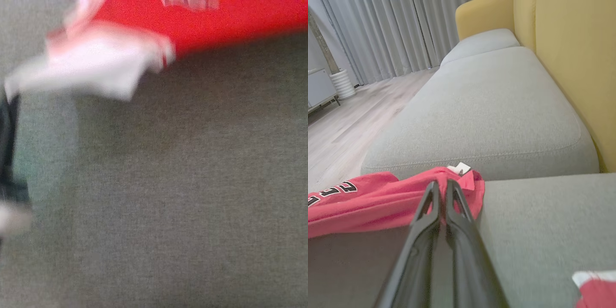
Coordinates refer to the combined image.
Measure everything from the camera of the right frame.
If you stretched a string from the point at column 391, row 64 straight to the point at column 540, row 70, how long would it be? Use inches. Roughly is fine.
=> about 126 inches
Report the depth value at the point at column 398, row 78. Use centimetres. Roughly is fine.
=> about 331 centimetres
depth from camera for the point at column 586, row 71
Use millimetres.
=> about 505 millimetres
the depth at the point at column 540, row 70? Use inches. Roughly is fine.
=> about 32 inches
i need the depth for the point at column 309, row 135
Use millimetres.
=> about 1983 millimetres
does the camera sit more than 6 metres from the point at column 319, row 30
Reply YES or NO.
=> NO
